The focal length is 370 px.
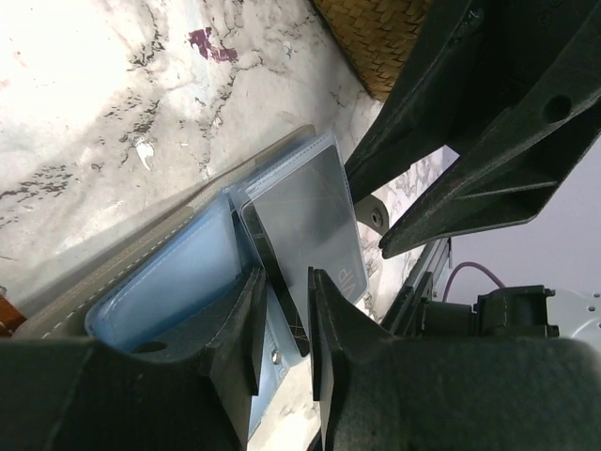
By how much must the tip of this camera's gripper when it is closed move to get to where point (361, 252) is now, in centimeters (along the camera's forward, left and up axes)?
(3.3, -3.5, 0.8)

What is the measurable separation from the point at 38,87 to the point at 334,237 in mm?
117

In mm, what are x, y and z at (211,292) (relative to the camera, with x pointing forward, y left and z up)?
(119, 30, -20)

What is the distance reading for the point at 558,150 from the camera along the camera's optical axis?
5.88 inches

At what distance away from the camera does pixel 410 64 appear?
159 mm

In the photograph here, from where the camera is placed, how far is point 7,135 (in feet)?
0.25

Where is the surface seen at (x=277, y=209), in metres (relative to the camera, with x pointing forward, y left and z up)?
(0.140, 0.010, 0.008)

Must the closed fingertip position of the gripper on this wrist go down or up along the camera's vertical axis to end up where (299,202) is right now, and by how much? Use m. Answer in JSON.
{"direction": "up", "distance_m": 0.030}

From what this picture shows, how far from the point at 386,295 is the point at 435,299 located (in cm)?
27.0

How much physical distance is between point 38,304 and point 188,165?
0.194 feet

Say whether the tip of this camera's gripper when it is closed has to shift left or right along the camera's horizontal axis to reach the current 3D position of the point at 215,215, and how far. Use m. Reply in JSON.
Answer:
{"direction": "left", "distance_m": 0.022}

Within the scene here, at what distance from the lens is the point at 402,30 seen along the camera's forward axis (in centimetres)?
20.2

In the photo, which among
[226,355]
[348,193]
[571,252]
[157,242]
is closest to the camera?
[226,355]

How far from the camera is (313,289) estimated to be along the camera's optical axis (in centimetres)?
12.1

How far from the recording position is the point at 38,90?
82 millimetres

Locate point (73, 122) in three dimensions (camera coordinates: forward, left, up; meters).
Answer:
(0.089, 0.056, 0.026)

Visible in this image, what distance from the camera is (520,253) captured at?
2.175ft

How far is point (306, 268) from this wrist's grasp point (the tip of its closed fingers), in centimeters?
1.2

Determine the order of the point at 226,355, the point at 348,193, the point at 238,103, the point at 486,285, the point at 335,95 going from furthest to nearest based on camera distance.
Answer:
the point at 486,285 → the point at 335,95 → the point at 348,193 → the point at 238,103 → the point at 226,355

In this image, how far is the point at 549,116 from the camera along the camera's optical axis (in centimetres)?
12.6

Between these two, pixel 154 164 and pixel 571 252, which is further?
pixel 571 252

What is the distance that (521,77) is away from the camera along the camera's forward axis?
15.4 cm

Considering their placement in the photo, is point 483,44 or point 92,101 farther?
point 483,44

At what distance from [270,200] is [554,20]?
125 mm

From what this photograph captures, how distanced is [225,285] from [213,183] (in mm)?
36

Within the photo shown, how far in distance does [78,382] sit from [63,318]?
6.0cm

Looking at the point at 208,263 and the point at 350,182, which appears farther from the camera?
the point at 350,182
